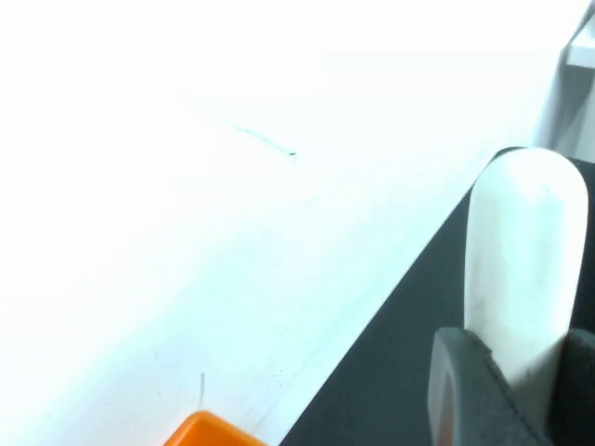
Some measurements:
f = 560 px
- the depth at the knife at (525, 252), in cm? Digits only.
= 11.0
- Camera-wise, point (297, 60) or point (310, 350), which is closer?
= point (297, 60)
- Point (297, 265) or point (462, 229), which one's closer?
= point (297, 265)
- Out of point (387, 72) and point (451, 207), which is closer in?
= point (387, 72)
